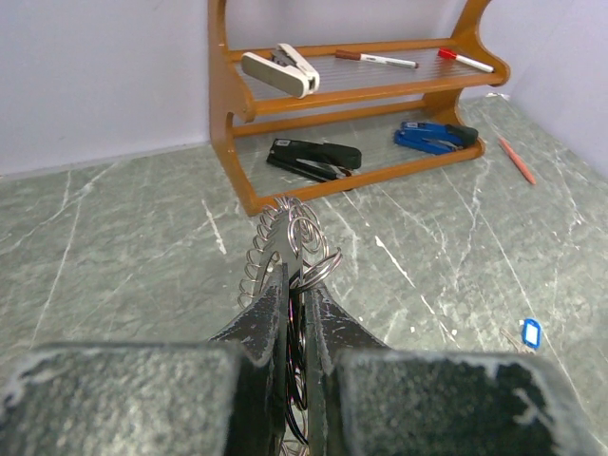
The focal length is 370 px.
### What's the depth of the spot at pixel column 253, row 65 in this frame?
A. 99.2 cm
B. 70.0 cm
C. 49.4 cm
C

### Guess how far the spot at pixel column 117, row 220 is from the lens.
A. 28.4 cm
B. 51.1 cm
B

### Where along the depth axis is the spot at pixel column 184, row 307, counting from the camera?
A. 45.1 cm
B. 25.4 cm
A

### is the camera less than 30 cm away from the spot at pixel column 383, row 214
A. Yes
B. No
B

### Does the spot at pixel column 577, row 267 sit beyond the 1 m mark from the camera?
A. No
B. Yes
A

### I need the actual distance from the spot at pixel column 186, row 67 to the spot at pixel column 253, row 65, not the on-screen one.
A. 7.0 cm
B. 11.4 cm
B

